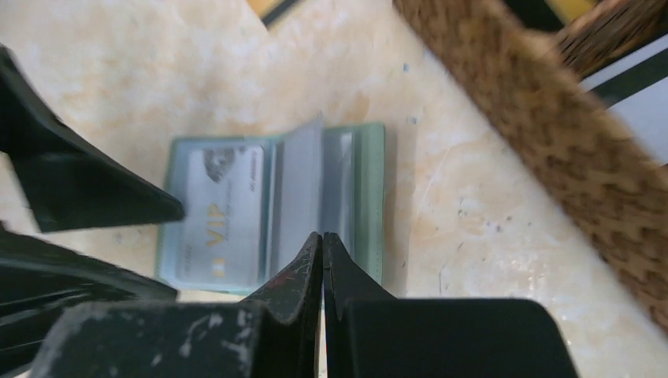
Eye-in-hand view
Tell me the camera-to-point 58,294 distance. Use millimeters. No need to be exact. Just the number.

123

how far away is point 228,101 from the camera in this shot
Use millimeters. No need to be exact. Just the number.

241

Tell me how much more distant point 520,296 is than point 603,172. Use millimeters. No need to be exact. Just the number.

53

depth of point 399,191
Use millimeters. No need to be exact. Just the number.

200

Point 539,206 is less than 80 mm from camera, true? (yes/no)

no

